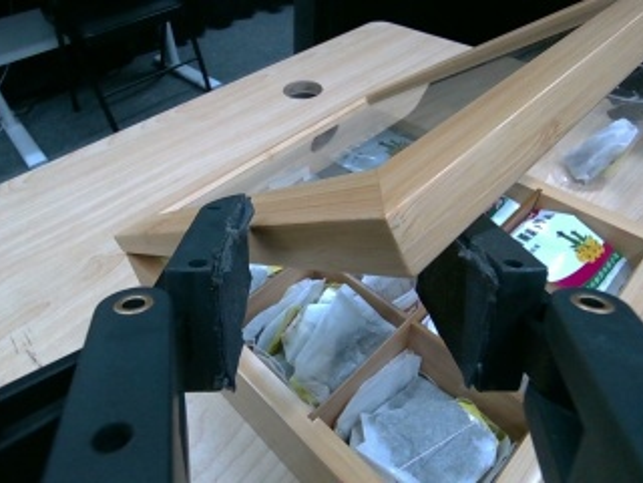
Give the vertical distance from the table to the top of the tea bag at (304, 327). 69 millimeters
